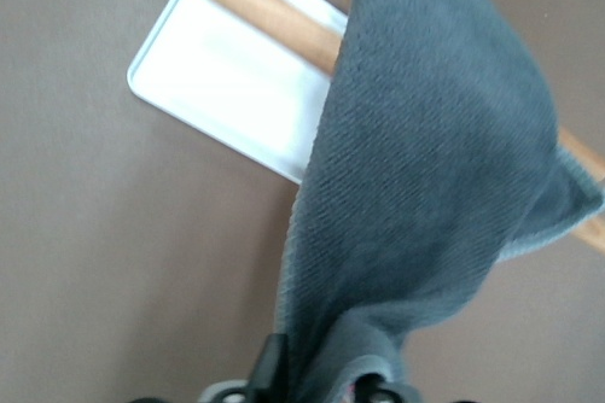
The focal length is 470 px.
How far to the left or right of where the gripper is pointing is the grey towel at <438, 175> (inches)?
Right 1.6 in.

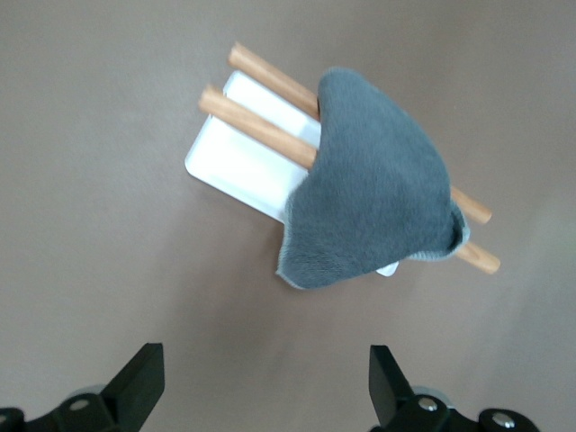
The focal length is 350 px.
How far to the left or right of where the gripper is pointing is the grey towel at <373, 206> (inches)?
Right 2.5 in.

